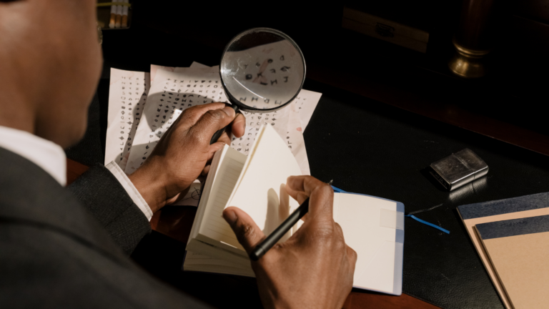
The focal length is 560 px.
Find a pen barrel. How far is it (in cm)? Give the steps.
Position in the image: (279, 232)
Opposite edges: (250, 259), (308, 203)
Size in pixels = sqrt((308 - 250)^2 + (259 - 203)^2) = 81 px
True size ≈ 8.5 cm
Depth = focal length * true size / size in pixels = 560 * 8.5 / 81 = 58.8 cm
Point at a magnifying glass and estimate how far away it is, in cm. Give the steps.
Position in the image: (261, 71)
Opposite edges: (210, 142), (287, 36)
Size in pixels = sqrt((287 - 210)^2 + (142 - 36)^2) = 131 px
True size ≈ 17.8 cm
Depth = focal length * true size / size in pixels = 560 * 17.8 / 131 = 76.1 cm
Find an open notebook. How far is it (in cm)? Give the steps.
Position in the image: (277, 205)
Opposite edges: (202, 194), (402, 244)
Size in pixels = sqrt((402 - 202)^2 + (244 - 194)^2) = 206 px
True size ≈ 24.0 cm
Depth = focal length * true size / size in pixels = 560 * 24.0 / 206 = 65.2 cm
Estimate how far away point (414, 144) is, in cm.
76.7
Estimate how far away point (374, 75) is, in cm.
83.9
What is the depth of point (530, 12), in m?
0.707
